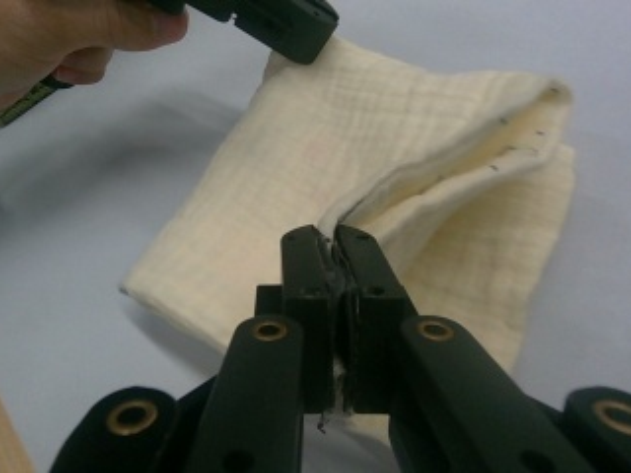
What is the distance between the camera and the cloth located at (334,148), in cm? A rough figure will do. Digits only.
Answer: 18
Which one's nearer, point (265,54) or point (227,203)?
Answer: point (227,203)
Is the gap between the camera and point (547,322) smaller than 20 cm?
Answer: Yes
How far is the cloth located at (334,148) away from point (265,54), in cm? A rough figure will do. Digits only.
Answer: 15
